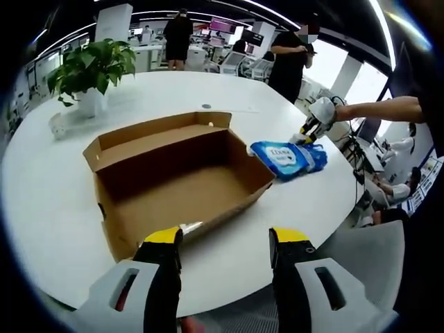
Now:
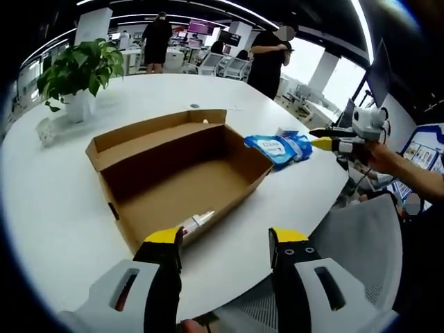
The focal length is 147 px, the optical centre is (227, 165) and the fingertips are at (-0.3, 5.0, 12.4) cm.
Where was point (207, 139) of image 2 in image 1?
[210, 143]
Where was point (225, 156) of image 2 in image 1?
[228, 163]
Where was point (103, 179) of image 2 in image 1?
[98, 179]
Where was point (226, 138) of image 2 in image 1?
[229, 144]
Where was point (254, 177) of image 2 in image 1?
[255, 187]
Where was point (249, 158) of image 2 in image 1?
[251, 167]
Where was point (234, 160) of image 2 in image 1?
[237, 168]
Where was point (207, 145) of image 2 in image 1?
[209, 150]
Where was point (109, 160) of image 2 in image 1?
[108, 160]
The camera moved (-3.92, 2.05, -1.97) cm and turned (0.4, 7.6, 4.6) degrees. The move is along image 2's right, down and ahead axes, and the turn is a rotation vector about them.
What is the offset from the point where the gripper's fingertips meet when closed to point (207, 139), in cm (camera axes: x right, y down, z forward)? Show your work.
In image 1: (210, 143)
Lens distortion: small
With the camera's turn undone = (210, 143) rotated by (-0.4, -7.6, -4.6) degrees = (188, 146)
Shift in x = 188 - 207 = -19 px
Pixels from centre = 188 - 227 = -39 px
Depth = (focal length * move right - pixels from centre * move ahead) / shift = (147 * (-3.92) - (-39) * (-1.97)) / (-19) = (-576.24 - 76.83) / (-19) = -653.07 / (-19) = 34.4 cm
Right of the camera ≈ -4.7 cm
Down from the camera ≈ -6.3 cm
From the fingertips = (right, down, depth) - fingertips = (-4.7, -6.3, 34.4) - (-0.3, 5.0, 12.4) = (-4.4, -11.3, 22.0) cm
Between the fingers? no
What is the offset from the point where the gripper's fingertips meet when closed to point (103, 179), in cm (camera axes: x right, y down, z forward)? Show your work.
In image 1: (98, 179)
Lens distortion: too large to triangulate
Estimated depth ≈ 16.6 cm
Right of the camera ≈ -19.1 cm
Down from the camera ≈ 2.1 cm
From the fingertips = (right, down, depth) - fingertips = (-19.1, 2.1, 16.6) - (-0.3, 5.0, 12.4) = (-18.8, -2.9, 4.2) cm
Between the fingers? no
